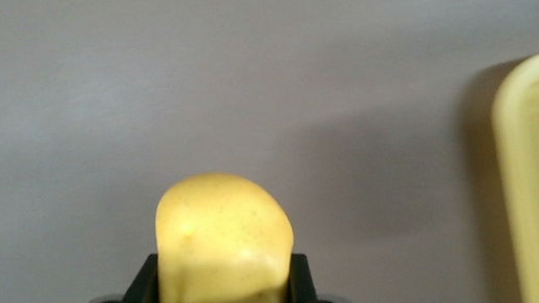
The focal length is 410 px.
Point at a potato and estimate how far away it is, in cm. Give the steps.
Location: (221, 273)
Edges: (158, 278), (288, 282)
Apparent span = sqrt((288 - 158)^2 + (282 - 278)^2) = 130 px
Actual span: about 4.5 cm
Distance = focal length * actual span / apparent span = 410 * 4.5 / 130 = 14.2 cm
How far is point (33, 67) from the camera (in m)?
0.31
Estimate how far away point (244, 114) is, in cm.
29.5
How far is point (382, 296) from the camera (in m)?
0.30
